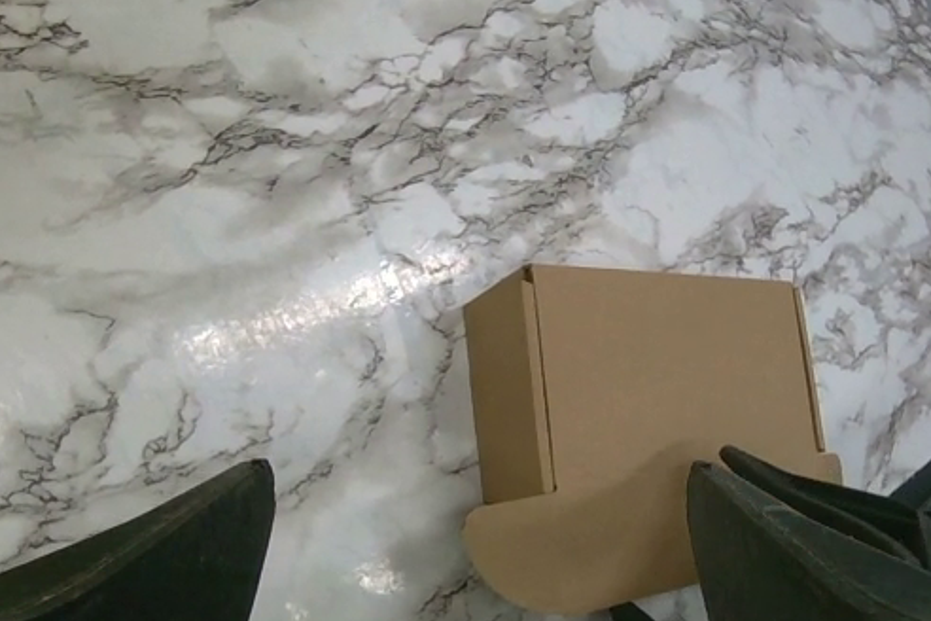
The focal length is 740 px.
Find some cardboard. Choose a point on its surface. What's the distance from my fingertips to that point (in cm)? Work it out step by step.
Where the fingertips would meet: pixel (476, 477), depth ~ 14.9 cm
Cardboard: pixel (614, 379), depth ~ 31.6 cm
Forward = object depth - fingertip depth = 31.6 - 14.9 = 16.7 cm
Right of the fingertips ~ 5.1 cm
Down from the fingertips ~ -2.1 cm
Distance = sqrt(forward**2 + right**2 + down**2) = sqrt(16.7**2 + 5.1**2 + (-2.1)**2) = 17.6 cm
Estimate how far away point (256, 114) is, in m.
0.30
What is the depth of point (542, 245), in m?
0.37
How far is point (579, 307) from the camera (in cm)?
31.2
